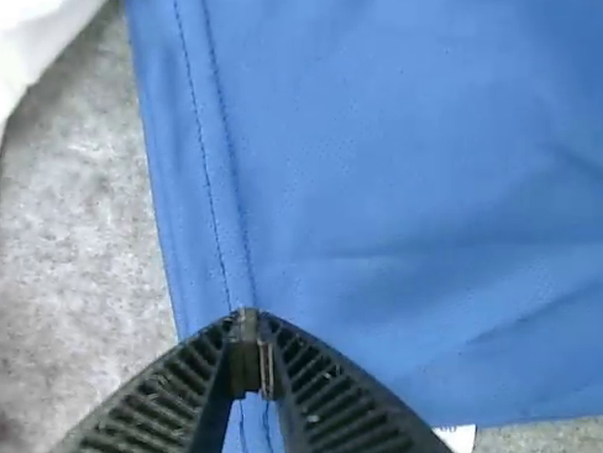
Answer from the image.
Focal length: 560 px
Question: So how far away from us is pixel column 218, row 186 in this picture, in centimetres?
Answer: Somewhere near 15.0 centimetres.

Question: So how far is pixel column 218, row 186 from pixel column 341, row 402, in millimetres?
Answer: Just about 75 millimetres.

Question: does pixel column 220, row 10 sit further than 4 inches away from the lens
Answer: Yes

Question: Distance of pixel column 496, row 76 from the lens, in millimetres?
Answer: Its depth is about 151 millimetres.

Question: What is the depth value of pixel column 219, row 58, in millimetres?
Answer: Its depth is about 151 millimetres.

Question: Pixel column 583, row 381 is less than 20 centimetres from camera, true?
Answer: Yes

